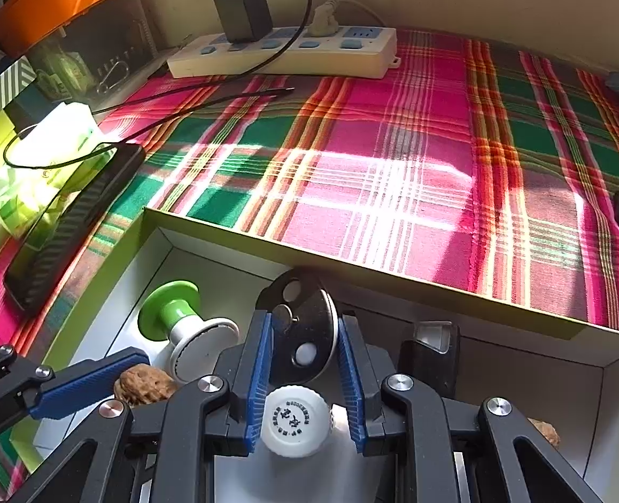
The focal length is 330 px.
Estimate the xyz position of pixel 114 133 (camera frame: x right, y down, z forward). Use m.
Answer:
(-0.199, -0.119, 0.277)

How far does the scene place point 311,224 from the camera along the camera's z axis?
6.72 inches

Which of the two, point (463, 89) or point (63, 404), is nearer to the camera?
point (63, 404)

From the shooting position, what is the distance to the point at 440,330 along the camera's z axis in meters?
0.101

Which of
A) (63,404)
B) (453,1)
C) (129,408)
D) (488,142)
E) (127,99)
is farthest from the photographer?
(127,99)

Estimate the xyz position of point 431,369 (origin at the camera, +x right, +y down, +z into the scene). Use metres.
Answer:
(0.039, 0.038, 0.096)

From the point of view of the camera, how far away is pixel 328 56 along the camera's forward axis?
0.246 metres

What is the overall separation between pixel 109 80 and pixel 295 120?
328 millimetres

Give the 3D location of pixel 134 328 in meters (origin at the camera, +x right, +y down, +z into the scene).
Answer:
(-0.090, 0.041, 0.150)

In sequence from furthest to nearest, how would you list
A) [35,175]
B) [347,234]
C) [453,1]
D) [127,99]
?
[127,99] → [453,1] → [35,175] → [347,234]

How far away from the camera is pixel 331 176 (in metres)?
0.188

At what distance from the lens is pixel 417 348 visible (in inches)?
3.99

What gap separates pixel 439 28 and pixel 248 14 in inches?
8.54

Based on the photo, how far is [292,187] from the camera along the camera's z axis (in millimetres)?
187

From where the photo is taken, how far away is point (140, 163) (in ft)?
0.745

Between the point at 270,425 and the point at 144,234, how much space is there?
11.2 cm

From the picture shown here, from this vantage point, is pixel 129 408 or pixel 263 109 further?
pixel 263 109

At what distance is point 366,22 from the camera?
0.997 feet

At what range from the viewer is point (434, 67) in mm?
252

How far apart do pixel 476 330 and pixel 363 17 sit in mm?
347

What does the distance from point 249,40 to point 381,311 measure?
30.0cm

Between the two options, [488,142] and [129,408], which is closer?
[129,408]

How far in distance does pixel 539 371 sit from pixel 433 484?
94mm
